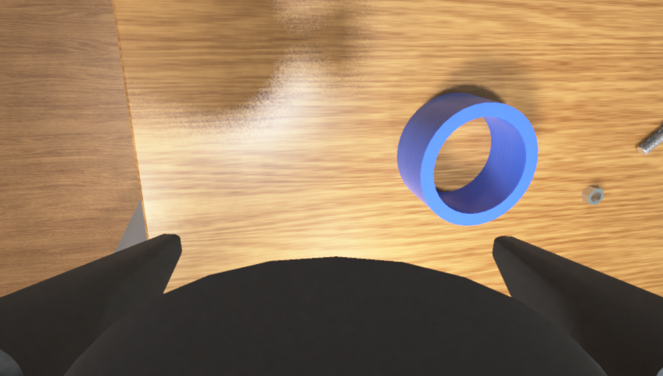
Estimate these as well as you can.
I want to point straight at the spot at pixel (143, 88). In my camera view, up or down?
up

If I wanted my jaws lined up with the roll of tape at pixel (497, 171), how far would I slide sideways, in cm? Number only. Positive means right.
13.4

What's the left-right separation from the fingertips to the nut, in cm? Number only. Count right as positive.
24.9

